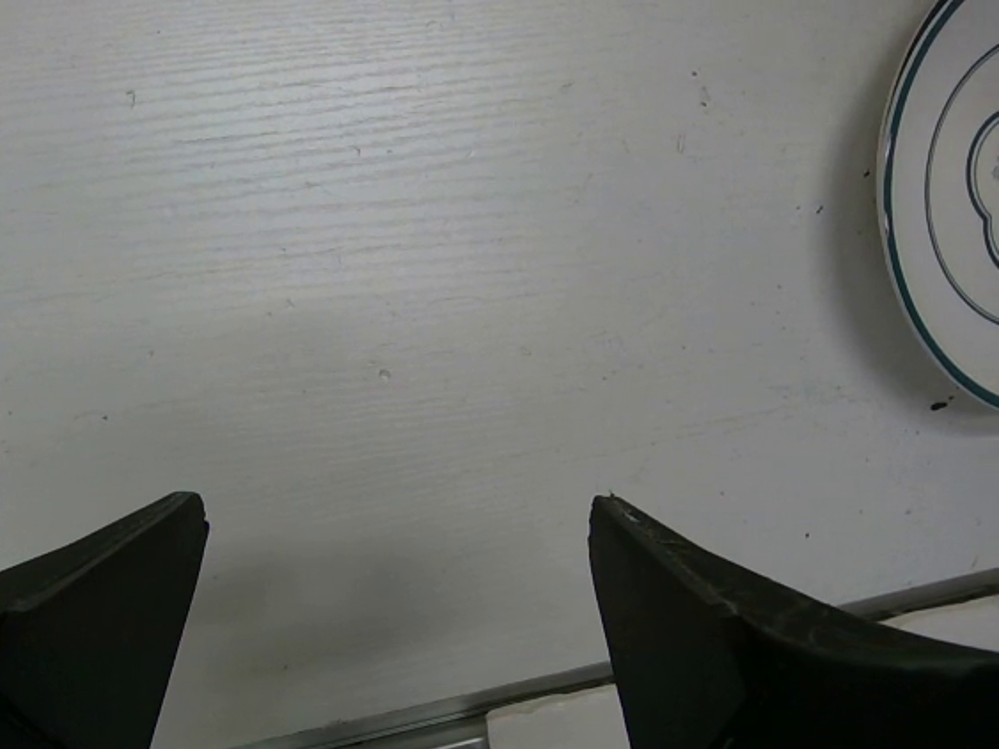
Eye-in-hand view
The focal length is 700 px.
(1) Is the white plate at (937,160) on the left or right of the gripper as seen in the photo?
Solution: From what I can see, right.
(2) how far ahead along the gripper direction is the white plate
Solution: Roughly 7.2 inches ahead of the tips.
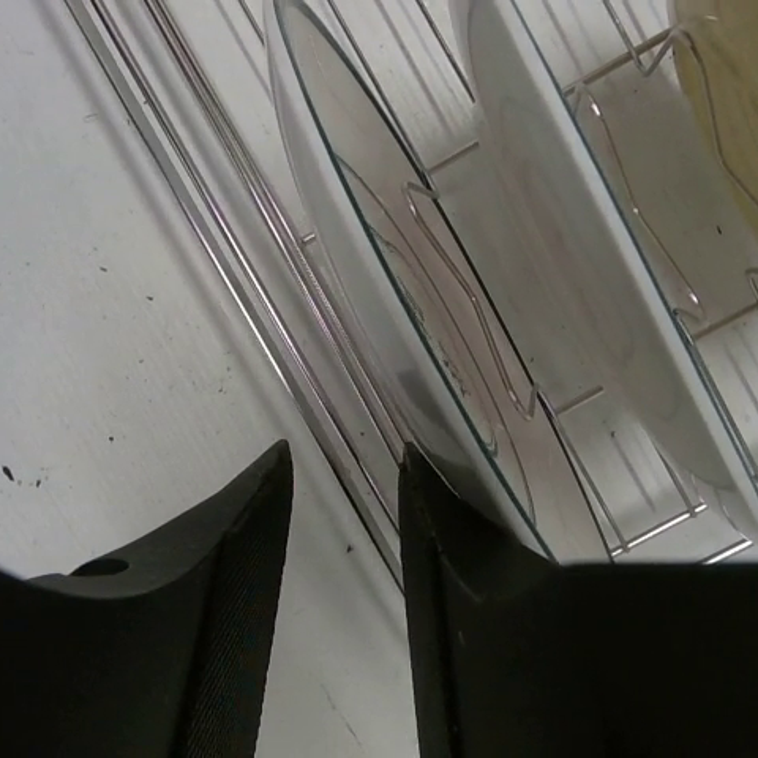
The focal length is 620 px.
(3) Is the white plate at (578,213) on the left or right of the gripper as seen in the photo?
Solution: From what I can see, right.
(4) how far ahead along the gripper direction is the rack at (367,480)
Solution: Roughly 2.4 inches ahead of the tips.
